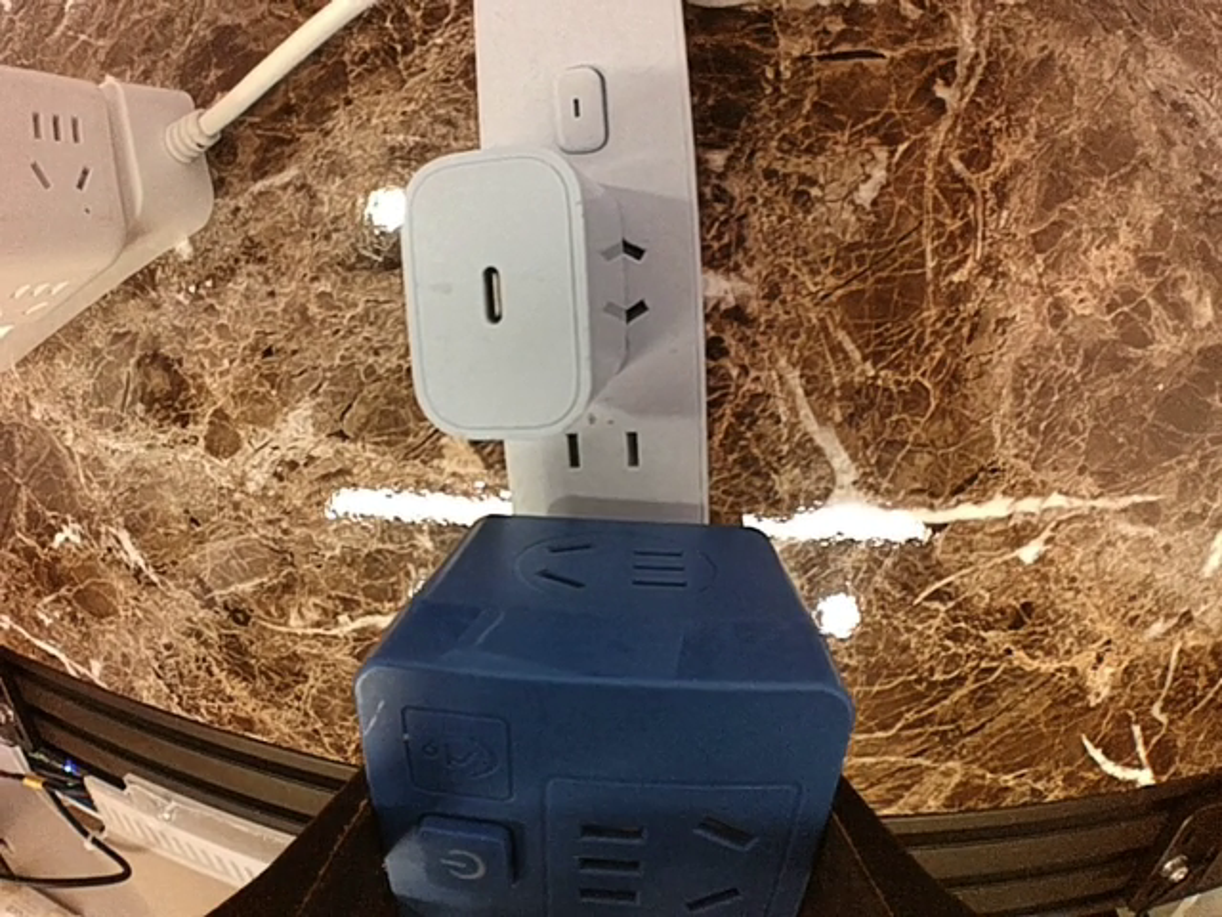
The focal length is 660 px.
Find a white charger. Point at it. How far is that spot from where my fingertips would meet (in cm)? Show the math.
Where the fingertips would meet: at (595, 792), depth ≈ 9.4 cm
White charger: at (510, 239), depth ≈ 8.7 cm
Ahead = object depth − fingertip depth = 8.7 − 9.4 = -0.7 cm
Right of the fingertips ≈ -1.2 cm
Down from the fingertips ≈ -8.3 cm
Total distance = √(ahead² + right² + down²) = √((-0.7)² + (-1.2)² + (-8.3)²) = 8.4 cm
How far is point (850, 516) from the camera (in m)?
0.161
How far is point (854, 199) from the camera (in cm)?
13.8
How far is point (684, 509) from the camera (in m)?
0.139
